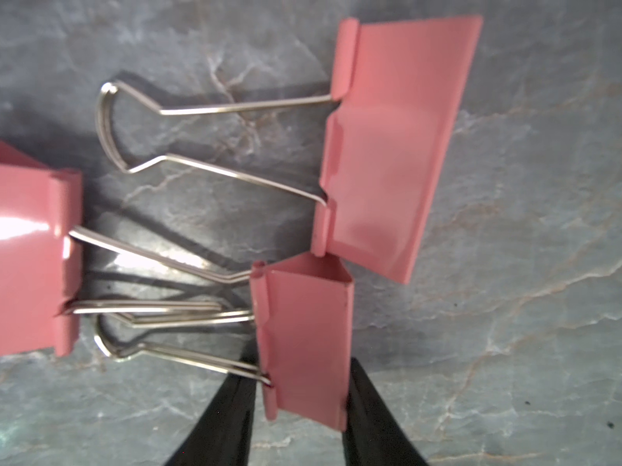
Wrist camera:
<question>Is the point at (502,238) at less than 40 mm from the camera?</question>
<answer>nope</answer>
<question>Give the depth of the point at (319,144) relative to the camera. I need it in millimeters.</question>
<answer>69 mm</answer>
<question>Compute the depth of the point at (185,94) in camera coordinates. I need it in millimeters.</question>
<answer>61 mm</answer>
<question>What's the depth to the point at (377,412), in millimeters?</question>
<answer>72 mm</answer>
<question>How far into the scene is the point at (42,383), counting from the camera, in millimeters?</question>
<answer>89 mm</answer>
<question>From where this photo was taken, how far away is the point at (177,437), in millimeters?</question>
<answer>105 mm</answer>
<question>Give me the range from the camera to the point at (126,377). I need it in millimeters.</question>
<answer>91 mm</answer>
<question>Estimate, in the real 3D scene, the distance from the point at (319,144) to the point at (502,238). I need it in millimeters.</question>
<answer>65 mm</answer>
